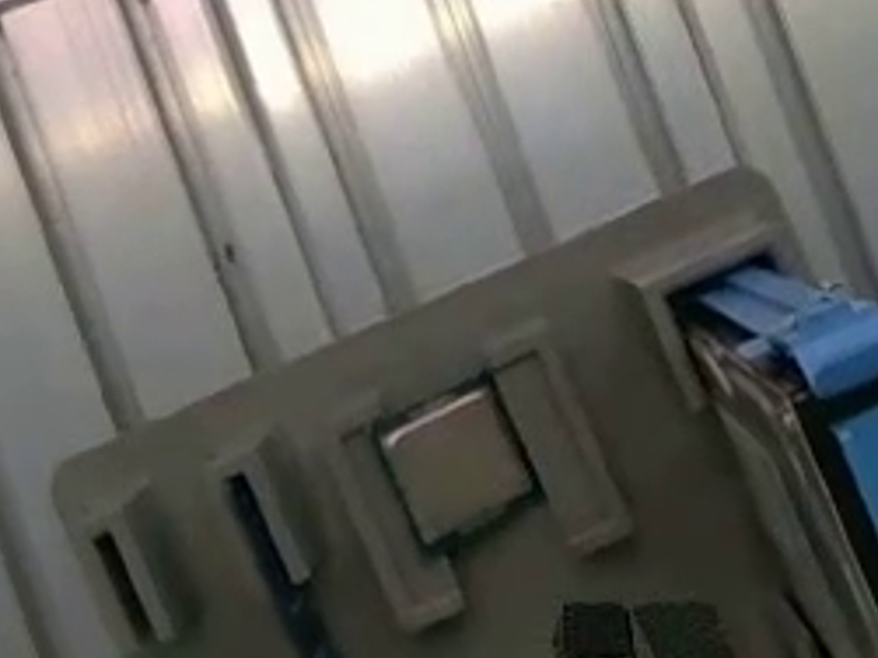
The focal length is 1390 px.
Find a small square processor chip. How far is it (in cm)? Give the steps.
Position in the image: (470, 467)
Edge pixels: (427, 406), (483, 523)
Span in the image = sqrt((483 - 427)**2 + (523 - 406)**2) = 130 px
Actual span ~ 3.3 cm
Distance = focal length * actual span / span in the image = 1390 * 3.3 / 130 = 35.3 cm
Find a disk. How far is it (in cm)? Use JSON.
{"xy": [872, 435], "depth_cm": 21.8}
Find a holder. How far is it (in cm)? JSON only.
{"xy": [236, 449], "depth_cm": 35.0}
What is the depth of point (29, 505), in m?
0.371
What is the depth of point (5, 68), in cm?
38.1
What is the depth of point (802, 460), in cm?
23.1
